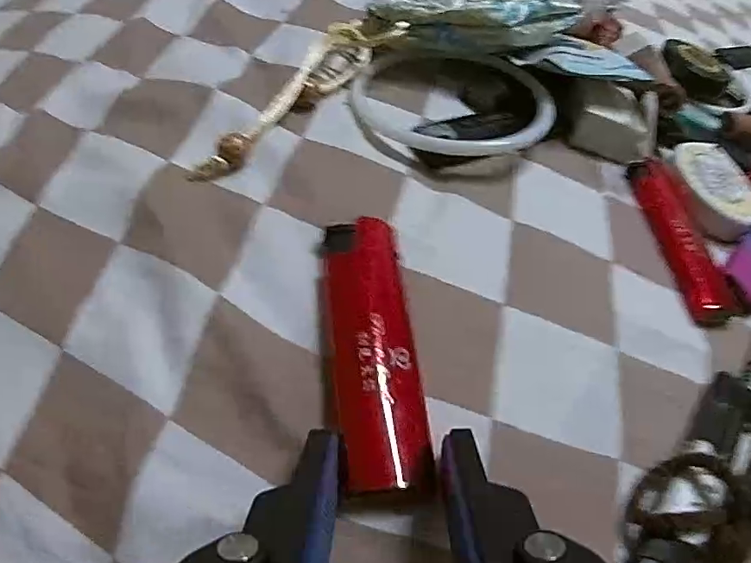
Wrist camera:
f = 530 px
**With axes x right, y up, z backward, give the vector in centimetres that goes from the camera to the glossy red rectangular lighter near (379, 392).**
(-0.1, -1.9, -12.1)

